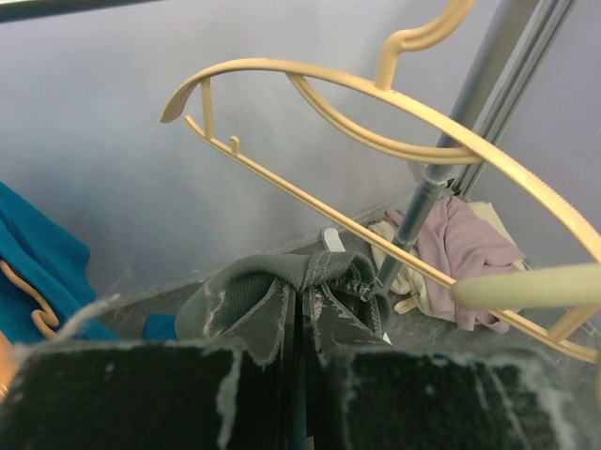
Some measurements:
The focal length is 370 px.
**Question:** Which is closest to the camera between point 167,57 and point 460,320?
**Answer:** The closer one is point 167,57.

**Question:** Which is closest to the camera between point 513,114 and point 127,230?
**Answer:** The closer one is point 127,230.

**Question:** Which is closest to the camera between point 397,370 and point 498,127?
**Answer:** The closer one is point 397,370.

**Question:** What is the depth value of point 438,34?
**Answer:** It's 168 mm away.

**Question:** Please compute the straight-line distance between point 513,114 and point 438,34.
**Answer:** About 630 mm, straight-line.

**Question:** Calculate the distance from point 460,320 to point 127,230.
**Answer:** Roughly 520 mm in a straight line.

